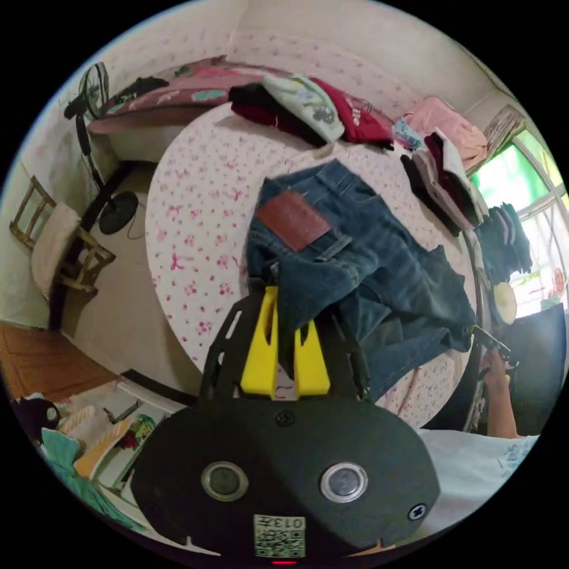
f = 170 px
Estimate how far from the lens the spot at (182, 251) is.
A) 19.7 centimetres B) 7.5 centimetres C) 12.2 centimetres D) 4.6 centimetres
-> A
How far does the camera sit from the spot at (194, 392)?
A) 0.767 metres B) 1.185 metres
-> A
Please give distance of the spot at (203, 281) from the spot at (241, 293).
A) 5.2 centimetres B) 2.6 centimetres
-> A
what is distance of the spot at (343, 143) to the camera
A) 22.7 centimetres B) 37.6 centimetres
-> B
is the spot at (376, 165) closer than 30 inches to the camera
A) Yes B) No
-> A
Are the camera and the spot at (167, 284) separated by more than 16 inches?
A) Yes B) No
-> B
